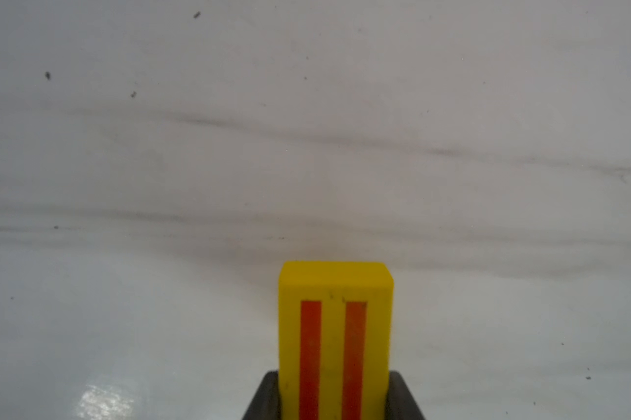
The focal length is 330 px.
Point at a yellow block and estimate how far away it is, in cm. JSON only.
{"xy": [335, 298], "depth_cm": 7.5}
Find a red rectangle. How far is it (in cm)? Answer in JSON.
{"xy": [355, 322], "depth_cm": 7.6}
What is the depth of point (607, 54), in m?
0.138
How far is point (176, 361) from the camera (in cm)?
11.7
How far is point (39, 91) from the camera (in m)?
0.103
